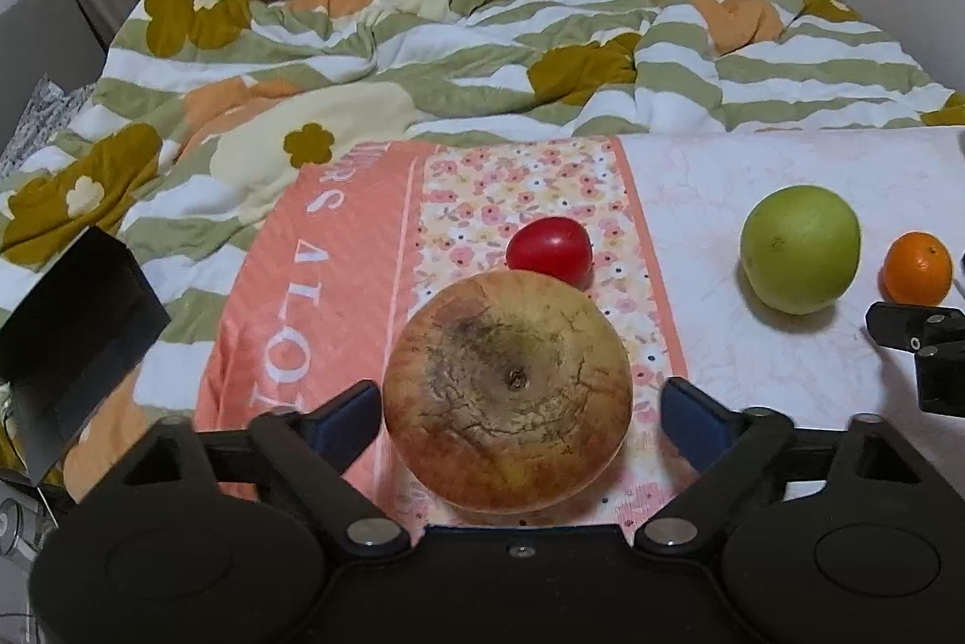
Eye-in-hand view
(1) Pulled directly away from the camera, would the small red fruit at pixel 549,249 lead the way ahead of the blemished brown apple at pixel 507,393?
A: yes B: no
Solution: A: yes
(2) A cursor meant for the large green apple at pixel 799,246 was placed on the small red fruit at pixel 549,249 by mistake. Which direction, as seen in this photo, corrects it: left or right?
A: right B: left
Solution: A: right
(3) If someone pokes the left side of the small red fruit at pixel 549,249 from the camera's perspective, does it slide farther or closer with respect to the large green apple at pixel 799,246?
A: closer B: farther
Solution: A: closer
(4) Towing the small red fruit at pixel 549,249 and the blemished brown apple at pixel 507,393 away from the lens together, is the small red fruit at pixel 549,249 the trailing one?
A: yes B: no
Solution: B: no
